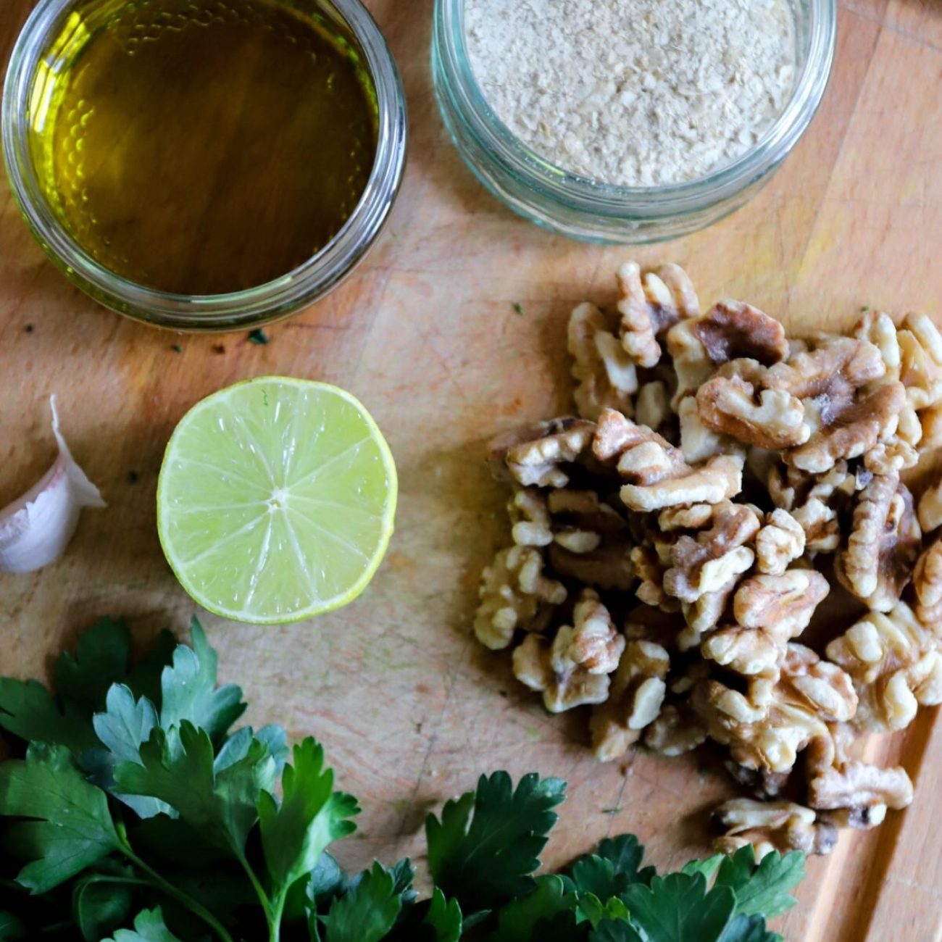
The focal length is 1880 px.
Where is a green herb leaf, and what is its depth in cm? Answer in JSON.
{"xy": [303, 817], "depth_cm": 33.9}
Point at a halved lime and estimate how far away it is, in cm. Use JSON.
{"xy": [276, 500], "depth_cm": 37.4}
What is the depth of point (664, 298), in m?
0.39
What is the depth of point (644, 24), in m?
0.38
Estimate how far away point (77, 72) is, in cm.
38.5
